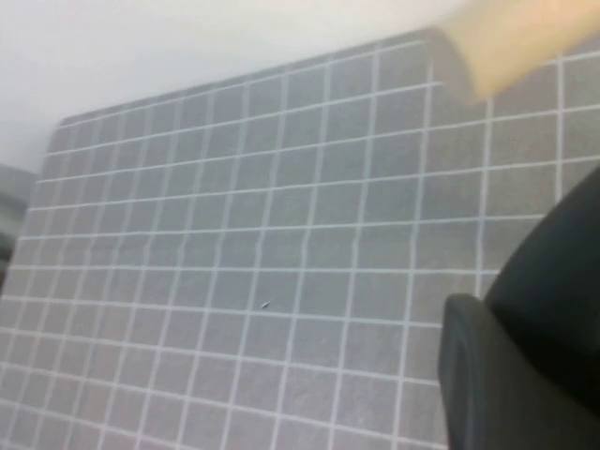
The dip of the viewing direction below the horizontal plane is 51 deg.
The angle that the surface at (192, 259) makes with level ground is 0 deg.
